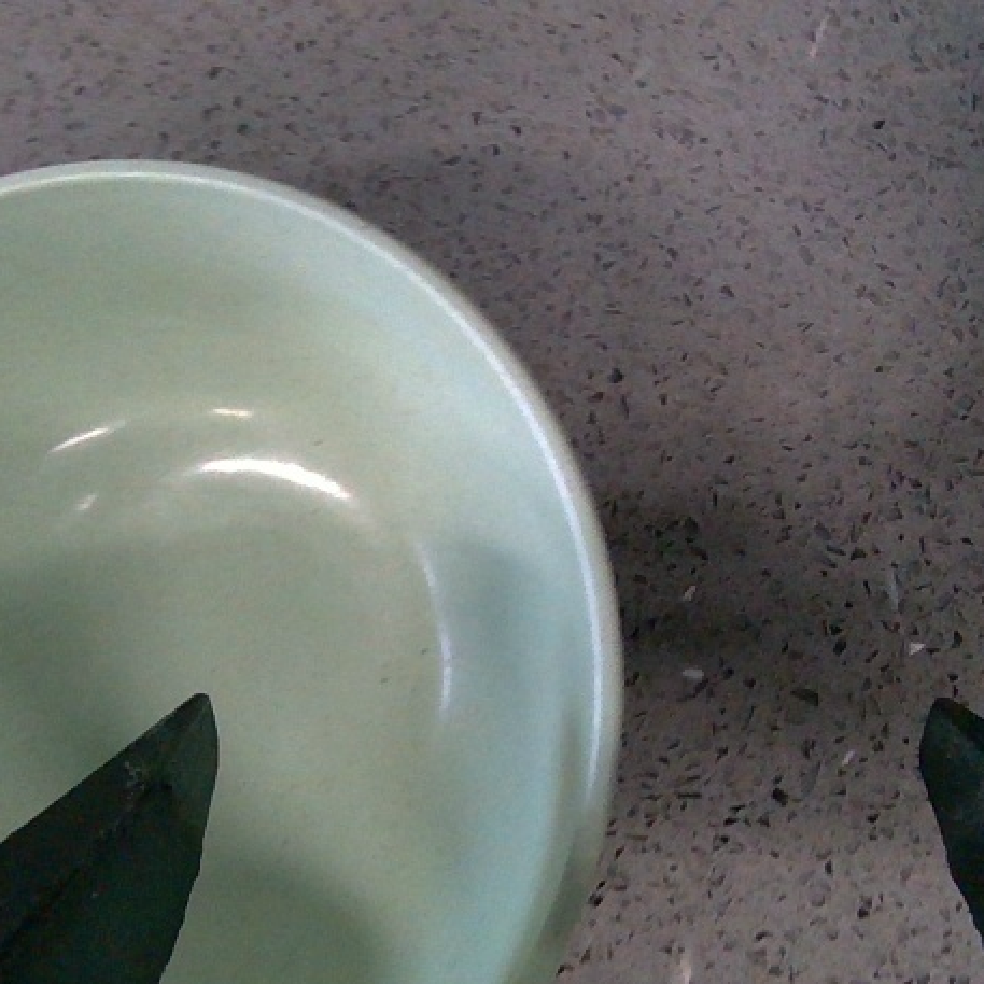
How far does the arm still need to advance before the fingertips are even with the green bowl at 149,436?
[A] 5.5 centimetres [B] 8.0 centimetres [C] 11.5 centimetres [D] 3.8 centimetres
[A] 5.5 centimetres
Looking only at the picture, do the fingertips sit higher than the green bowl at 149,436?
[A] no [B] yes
[A] no
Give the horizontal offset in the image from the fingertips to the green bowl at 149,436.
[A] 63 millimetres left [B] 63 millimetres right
[A] 63 millimetres left
